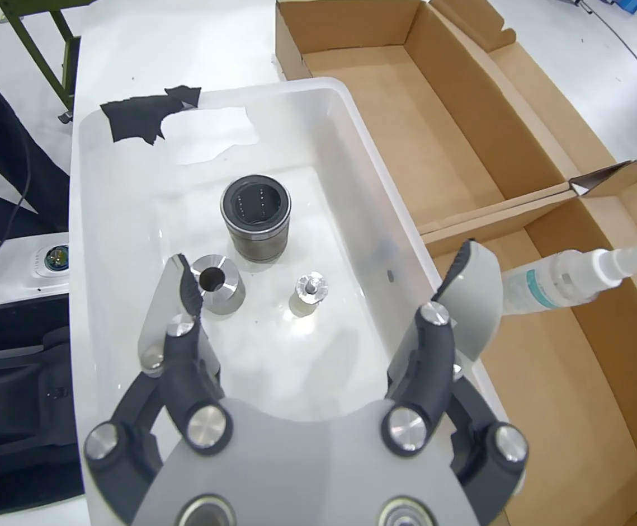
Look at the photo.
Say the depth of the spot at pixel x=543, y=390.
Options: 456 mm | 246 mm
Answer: 246 mm
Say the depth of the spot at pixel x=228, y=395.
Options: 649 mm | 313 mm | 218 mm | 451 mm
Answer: 218 mm
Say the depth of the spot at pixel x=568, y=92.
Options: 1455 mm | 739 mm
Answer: 1455 mm
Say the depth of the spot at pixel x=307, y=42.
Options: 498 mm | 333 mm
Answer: 333 mm
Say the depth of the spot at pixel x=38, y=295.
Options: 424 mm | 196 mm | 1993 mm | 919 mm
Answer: 424 mm
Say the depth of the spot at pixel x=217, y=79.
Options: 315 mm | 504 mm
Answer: 315 mm
